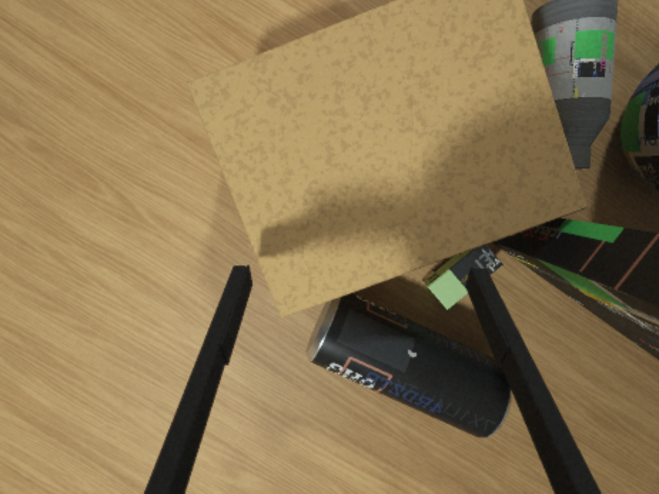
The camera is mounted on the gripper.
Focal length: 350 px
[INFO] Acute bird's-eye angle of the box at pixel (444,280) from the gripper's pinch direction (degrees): 42
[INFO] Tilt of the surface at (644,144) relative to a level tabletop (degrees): 83
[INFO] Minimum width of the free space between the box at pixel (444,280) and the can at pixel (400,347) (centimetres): 1.8
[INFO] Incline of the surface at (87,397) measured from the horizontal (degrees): 0
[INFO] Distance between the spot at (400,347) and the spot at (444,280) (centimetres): 5.7
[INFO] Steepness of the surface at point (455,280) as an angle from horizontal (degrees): 0
